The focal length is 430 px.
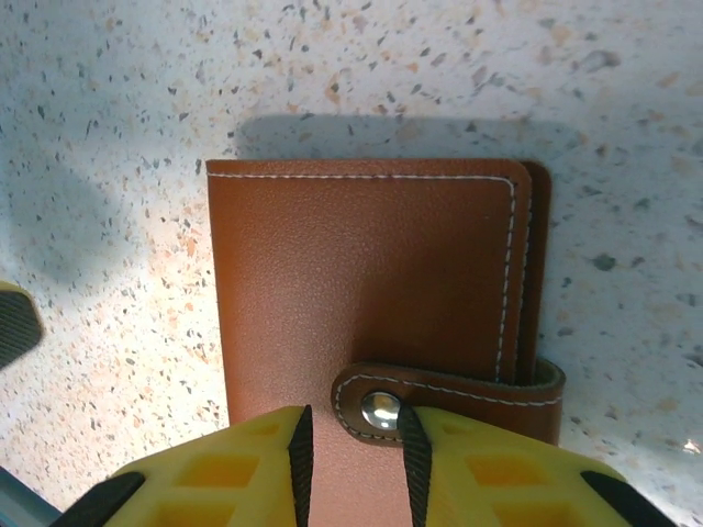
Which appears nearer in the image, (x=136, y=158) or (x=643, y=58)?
(x=643, y=58)

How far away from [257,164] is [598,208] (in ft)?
0.229

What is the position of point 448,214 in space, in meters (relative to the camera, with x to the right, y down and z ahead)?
(0.018, -0.010, 0.080)

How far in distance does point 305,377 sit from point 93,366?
0.114 metres

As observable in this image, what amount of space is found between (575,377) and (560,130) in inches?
1.99

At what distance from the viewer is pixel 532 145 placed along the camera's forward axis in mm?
84

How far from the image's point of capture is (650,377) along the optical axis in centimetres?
8.4

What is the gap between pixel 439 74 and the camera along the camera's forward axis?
0.288 ft

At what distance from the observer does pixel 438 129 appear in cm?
9.1

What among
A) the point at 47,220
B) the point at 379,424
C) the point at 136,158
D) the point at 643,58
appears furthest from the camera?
the point at 47,220

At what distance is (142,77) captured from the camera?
12.4 cm

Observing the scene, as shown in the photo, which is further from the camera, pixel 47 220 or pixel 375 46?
pixel 47 220

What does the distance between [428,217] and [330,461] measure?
0.066 m

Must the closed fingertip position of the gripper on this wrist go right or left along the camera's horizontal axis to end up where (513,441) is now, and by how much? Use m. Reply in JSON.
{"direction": "right", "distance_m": 0.026}

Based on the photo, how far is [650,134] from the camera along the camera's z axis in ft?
0.246

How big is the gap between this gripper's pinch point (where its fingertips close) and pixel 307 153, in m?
0.065

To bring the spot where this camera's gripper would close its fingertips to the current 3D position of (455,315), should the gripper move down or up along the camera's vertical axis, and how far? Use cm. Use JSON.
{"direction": "up", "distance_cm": 2.5}

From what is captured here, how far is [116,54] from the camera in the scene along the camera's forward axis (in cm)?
12.6

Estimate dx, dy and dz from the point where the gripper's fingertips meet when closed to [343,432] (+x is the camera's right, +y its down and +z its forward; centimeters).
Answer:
(-0.4, 0.4, 0.9)

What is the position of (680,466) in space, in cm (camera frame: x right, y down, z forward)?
(6.5, 4.0, 8.5)

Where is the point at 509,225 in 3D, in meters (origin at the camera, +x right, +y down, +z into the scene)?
(0.028, -0.008, 0.076)

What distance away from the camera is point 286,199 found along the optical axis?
0.093 meters

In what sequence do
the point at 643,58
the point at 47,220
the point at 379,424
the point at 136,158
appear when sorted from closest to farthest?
the point at 643,58, the point at 379,424, the point at 136,158, the point at 47,220

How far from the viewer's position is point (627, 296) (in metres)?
0.082

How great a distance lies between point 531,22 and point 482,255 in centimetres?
4.4

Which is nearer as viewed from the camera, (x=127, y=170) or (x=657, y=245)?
(x=657, y=245)

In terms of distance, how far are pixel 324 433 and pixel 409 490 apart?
0.024 m
